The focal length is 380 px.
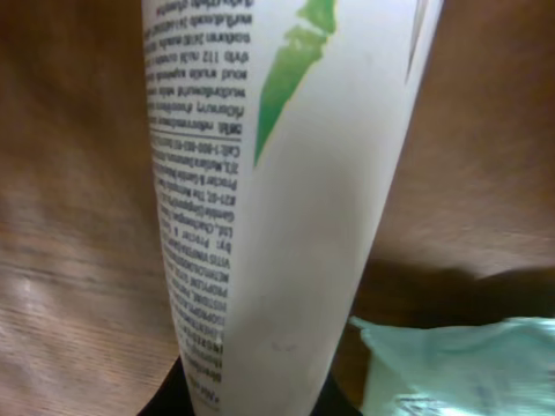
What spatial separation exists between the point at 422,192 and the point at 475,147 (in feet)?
0.07

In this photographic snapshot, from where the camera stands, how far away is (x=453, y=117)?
0.401 ft

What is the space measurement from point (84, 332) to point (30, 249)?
4.0 cm

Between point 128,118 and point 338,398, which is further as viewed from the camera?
point 128,118

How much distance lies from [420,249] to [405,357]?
0.04 meters

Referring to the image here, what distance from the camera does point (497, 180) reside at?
0.415ft

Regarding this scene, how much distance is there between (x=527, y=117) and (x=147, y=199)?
129 mm

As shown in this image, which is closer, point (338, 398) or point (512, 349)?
point (338, 398)

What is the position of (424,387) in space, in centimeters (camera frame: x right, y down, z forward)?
(4.2, 5.1, 10.8)

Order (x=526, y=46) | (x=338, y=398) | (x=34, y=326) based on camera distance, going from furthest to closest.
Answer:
(x=34, y=326)
(x=526, y=46)
(x=338, y=398)

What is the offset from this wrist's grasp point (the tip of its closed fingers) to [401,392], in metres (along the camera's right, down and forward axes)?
(0.043, 0.019, 0.015)

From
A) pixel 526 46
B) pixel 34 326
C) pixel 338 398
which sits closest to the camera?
pixel 338 398

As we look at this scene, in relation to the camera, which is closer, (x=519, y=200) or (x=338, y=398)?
(x=338, y=398)

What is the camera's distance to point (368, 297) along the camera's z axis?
139 millimetres

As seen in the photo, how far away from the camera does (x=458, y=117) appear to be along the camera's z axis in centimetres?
12.2

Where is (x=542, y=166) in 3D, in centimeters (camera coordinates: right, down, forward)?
(8.5, -1.3, 12.5)

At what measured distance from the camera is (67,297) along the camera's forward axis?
146mm

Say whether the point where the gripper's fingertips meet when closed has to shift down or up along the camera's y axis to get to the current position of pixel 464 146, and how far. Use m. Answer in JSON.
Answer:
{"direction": "up", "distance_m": 0.054}

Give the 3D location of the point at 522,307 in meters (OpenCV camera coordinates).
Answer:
(0.086, 0.035, 0.137)

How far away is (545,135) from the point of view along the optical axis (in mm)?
122

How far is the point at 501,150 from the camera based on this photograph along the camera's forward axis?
0.12m

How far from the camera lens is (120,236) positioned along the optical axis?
0.454 ft

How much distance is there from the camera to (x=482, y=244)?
132 millimetres

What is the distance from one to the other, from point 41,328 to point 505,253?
7.16 inches

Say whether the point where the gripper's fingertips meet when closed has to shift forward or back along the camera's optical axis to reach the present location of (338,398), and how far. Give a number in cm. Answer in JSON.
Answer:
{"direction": "back", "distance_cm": 3.1}

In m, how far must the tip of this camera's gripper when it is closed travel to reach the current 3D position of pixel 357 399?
0.08

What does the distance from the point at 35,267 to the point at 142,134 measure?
72 millimetres
